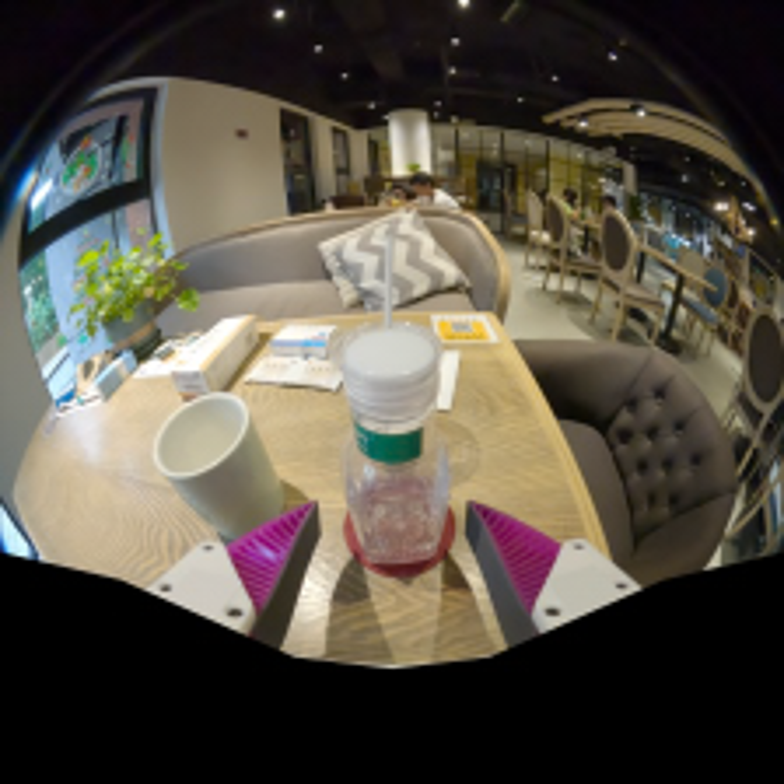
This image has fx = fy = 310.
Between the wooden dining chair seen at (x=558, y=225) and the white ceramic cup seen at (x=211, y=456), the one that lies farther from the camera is the wooden dining chair.
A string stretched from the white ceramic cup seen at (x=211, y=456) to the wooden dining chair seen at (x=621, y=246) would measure 2310 mm.
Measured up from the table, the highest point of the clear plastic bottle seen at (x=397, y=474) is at 167 mm.
